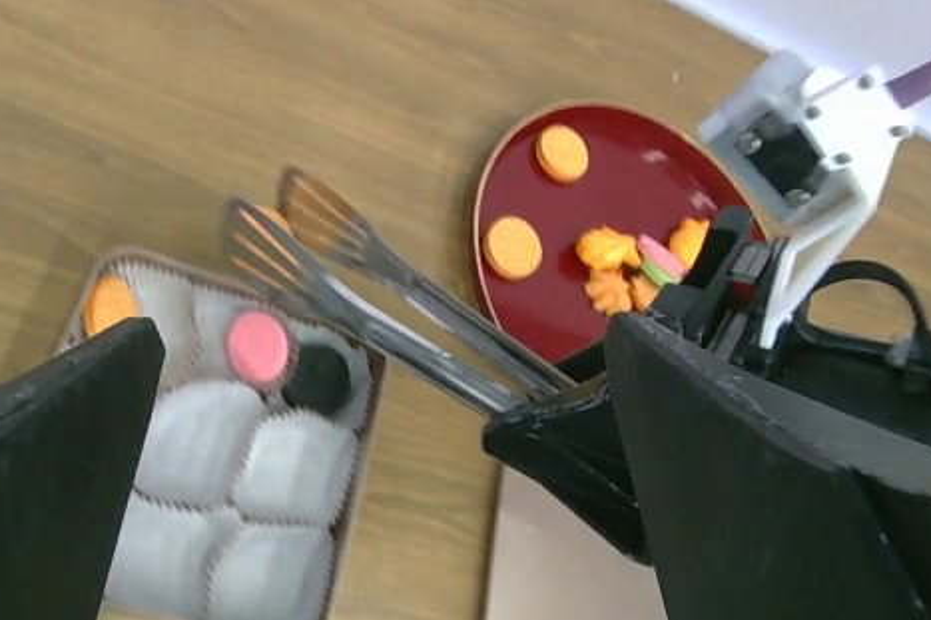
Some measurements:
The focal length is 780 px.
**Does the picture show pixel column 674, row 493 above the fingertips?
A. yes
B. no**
B.

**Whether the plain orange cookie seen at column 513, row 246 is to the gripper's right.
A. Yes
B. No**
A.

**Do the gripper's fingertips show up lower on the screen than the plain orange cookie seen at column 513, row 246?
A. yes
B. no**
A.

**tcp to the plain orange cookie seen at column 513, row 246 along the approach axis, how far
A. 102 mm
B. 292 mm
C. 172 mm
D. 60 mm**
B.

